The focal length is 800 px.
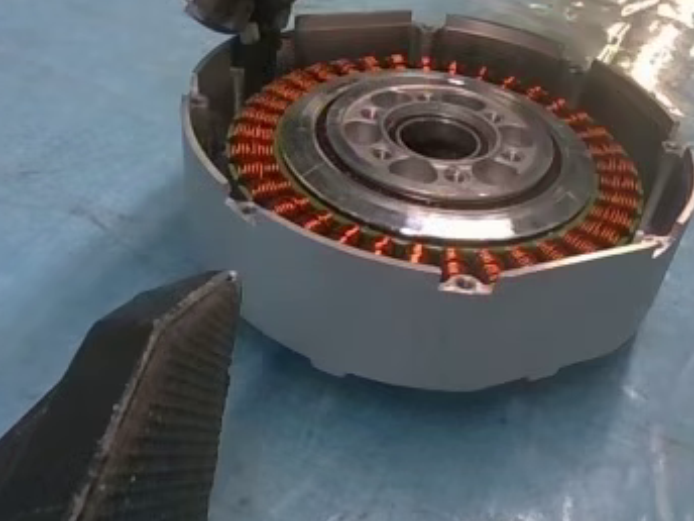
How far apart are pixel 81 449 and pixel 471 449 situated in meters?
0.08

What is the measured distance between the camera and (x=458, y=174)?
138mm

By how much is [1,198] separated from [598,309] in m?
0.12

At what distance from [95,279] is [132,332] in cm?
7.7

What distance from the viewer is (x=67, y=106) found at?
0.647 feet

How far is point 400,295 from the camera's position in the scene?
111mm

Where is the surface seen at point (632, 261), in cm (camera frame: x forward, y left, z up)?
(11.7, -4.3, 0.0)

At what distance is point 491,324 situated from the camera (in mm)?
114

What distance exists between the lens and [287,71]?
167mm

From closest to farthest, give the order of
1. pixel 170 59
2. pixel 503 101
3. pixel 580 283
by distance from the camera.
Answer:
pixel 580 283, pixel 503 101, pixel 170 59

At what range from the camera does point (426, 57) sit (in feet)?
0.58

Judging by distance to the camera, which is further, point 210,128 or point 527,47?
point 527,47

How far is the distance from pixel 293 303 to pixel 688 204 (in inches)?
2.64

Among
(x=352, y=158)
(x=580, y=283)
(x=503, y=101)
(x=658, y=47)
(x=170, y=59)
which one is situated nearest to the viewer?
(x=580, y=283)

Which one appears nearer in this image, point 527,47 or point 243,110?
point 243,110

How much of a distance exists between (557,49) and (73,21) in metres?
0.14

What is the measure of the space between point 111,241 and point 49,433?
0.316 ft

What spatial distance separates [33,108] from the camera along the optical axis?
195mm

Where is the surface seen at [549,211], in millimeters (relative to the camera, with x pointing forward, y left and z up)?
(134, -35, 9)

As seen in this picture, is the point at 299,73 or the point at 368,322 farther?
the point at 299,73

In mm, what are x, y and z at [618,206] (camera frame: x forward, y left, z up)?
(140, -49, 10)

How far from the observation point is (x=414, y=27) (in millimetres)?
175

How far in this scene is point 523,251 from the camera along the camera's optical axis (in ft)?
0.41
